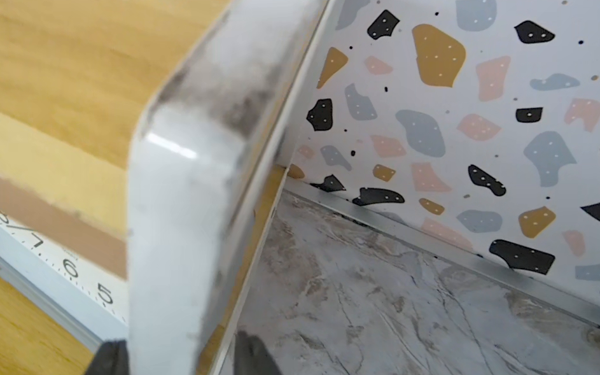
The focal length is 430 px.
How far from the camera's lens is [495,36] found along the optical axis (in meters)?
0.41

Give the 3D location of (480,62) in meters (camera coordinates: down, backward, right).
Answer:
(-0.107, -0.423, 0.153)

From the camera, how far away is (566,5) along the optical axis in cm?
38.1

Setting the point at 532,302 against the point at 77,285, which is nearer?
the point at 77,285

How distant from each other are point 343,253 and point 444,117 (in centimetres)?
16.2

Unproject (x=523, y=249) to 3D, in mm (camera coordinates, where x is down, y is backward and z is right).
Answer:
(53, -550, 224)

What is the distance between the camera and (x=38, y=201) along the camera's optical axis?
58 millimetres

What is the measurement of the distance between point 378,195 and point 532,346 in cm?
18.0

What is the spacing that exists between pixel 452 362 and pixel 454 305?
0.183ft

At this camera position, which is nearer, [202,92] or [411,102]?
[202,92]

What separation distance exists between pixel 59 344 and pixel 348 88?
0.36 metres

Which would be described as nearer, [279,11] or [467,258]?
[279,11]

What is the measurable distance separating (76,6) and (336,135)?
17.08 inches

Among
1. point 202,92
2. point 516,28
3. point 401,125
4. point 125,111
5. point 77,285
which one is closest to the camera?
point 202,92

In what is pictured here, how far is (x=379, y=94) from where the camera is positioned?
1.528 ft

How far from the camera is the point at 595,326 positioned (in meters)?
0.54

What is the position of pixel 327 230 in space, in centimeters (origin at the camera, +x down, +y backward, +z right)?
(4.0, -50.5, 2.4)

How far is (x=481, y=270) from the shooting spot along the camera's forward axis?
553 millimetres

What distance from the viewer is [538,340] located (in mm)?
500

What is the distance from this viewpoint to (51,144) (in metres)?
0.06

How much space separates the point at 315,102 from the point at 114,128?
43.0 centimetres

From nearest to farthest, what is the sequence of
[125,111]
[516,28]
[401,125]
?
[125,111] → [516,28] → [401,125]

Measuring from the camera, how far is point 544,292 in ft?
1.80
